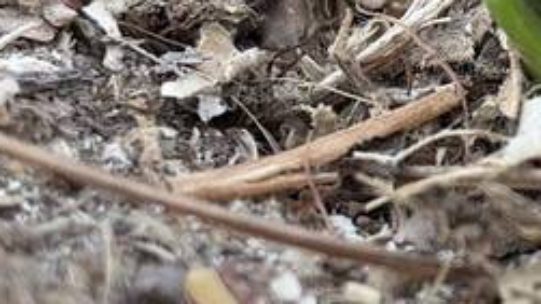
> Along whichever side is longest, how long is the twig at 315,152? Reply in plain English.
around 0.019 meters
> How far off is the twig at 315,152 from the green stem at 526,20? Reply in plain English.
Roughly 0.015 meters in a straight line.
